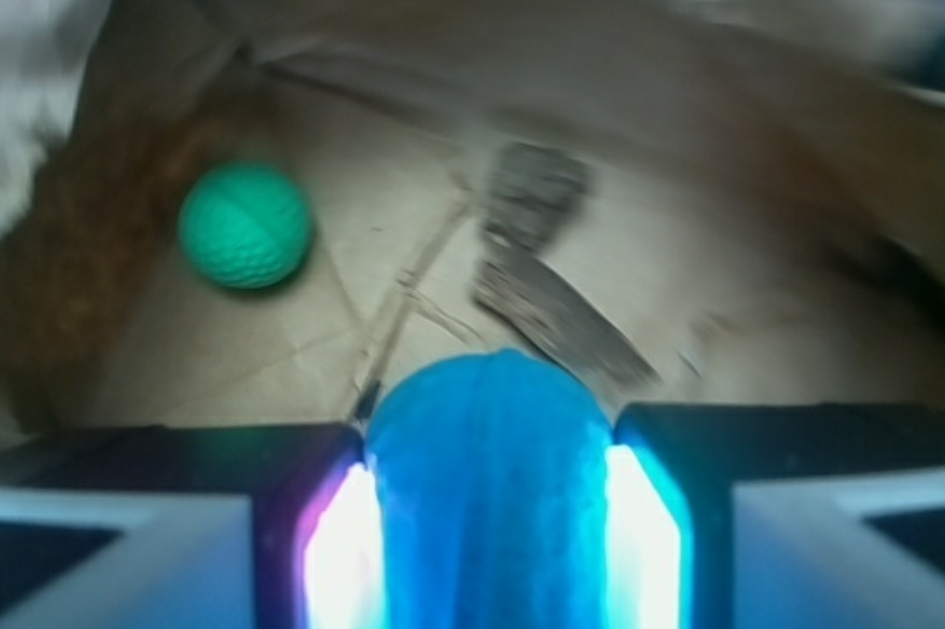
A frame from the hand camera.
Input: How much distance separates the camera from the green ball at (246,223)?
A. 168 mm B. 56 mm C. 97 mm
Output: A
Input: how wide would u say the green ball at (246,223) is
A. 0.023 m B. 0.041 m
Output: B
